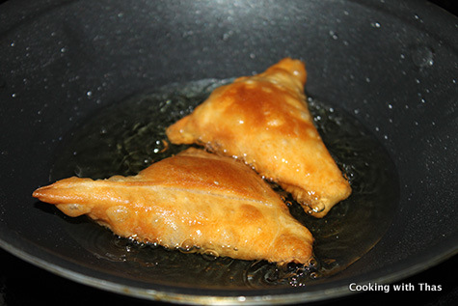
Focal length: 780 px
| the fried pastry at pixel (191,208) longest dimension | 4 inches |
